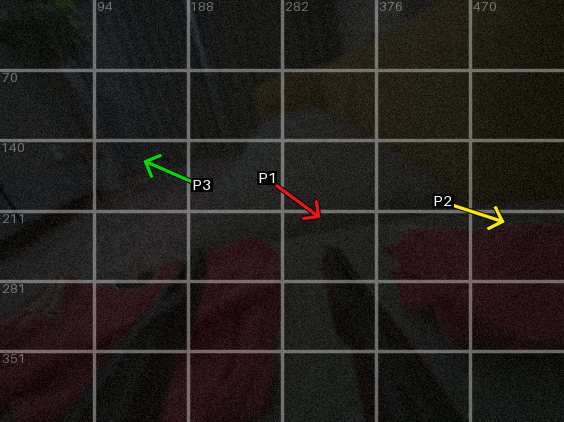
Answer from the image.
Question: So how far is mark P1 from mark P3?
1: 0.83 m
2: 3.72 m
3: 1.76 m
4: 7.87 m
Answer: 2: 3.72 m

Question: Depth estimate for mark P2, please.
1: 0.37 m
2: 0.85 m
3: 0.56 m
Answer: 1: 0.37 m

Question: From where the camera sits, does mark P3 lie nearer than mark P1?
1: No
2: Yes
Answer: 1: No

